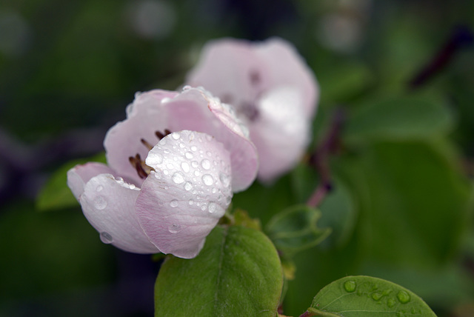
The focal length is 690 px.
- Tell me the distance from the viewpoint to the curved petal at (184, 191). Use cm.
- 13.4cm.
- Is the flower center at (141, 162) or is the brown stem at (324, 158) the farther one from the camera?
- The brown stem.
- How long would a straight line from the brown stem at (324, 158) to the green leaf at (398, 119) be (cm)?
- 3.5cm.
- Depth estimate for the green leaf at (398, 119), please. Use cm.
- 22.8cm.
